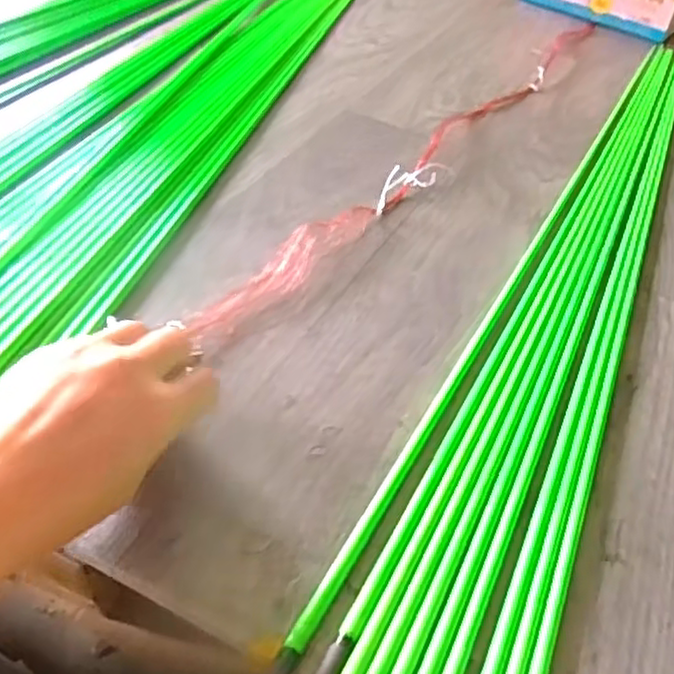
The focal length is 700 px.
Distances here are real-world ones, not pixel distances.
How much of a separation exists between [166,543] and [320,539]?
2.85 inches

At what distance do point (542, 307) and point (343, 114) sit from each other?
30.5 cm

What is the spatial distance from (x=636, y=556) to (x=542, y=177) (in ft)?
1.204

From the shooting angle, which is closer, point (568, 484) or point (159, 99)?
point (568, 484)

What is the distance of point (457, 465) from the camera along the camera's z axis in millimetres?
369

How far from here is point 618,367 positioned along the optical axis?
438mm

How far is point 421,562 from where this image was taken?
325mm

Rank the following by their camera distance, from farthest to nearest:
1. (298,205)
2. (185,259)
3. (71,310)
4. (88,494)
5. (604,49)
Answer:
1. (604,49)
2. (298,205)
3. (185,259)
4. (71,310)
5. (88,494)

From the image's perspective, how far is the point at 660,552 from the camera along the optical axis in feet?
1.136

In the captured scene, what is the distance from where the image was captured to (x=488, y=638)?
0.992 feet

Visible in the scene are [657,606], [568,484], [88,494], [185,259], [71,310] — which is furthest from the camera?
[185,259]

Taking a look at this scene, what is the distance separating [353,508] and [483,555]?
0.067m

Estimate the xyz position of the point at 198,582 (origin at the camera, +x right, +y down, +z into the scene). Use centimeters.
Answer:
(-6.2, 11.0, 31.1)

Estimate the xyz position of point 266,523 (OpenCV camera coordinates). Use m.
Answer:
(-0.034, 0.090, 0.338)

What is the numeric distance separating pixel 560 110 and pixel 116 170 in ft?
1.467

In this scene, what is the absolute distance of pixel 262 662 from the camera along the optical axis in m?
0.286

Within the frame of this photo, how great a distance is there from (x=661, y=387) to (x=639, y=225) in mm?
186

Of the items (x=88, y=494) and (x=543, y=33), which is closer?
(x=88, y=494)

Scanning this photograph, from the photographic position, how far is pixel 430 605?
30.9cm

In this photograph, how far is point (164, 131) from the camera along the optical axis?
2.007 feet

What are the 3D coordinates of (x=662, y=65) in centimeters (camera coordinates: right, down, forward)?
(38.6, -32.2, 82.5)

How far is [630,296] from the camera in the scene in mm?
495

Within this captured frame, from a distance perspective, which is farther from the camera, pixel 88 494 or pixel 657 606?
pixel 657 606
